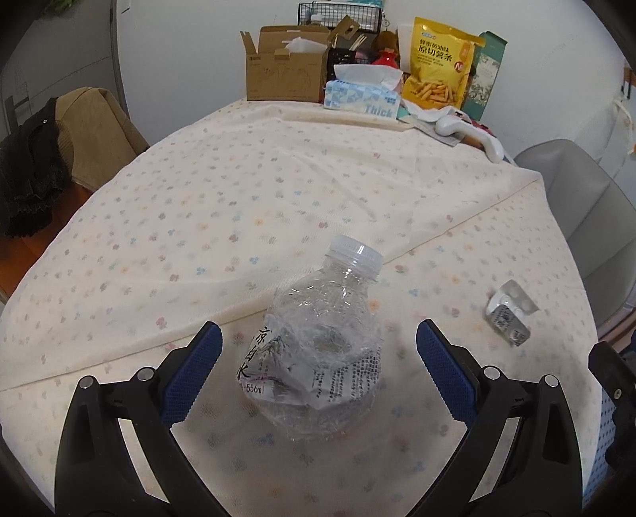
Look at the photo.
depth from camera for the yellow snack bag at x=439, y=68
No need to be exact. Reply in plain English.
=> The depth is 0.46 m.
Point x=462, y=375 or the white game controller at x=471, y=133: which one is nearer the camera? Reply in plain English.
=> That would be point x=462, y=375.
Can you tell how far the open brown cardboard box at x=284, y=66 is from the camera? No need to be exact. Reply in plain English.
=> 0.38 m.
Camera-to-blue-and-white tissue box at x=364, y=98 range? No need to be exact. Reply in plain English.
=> 0.37 m.
